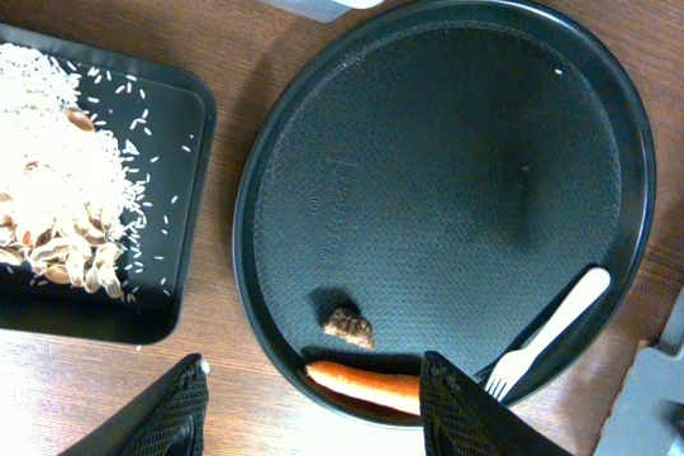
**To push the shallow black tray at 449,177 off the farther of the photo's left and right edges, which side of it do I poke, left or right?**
right

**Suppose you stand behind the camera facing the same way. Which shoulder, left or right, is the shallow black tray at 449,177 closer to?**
right

